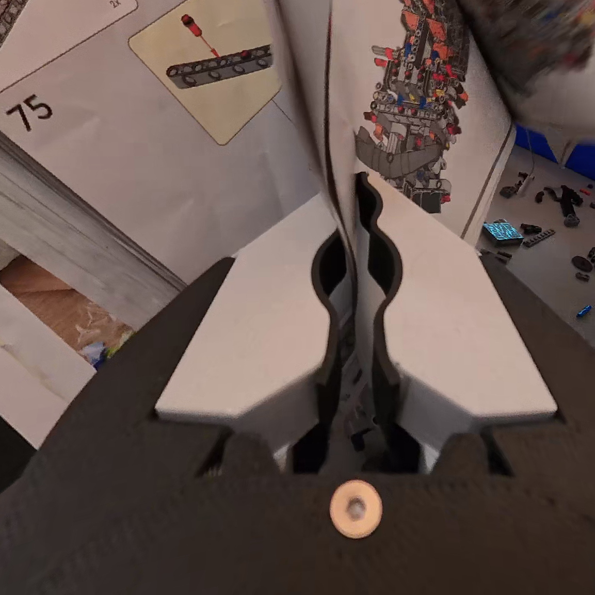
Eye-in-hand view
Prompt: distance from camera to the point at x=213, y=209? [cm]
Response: approx. 14.5 cm

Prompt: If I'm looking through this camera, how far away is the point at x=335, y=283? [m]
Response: approx. 0.109 m

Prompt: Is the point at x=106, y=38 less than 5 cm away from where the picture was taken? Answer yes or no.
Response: no

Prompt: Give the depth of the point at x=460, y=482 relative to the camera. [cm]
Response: approx. 5.4 cm

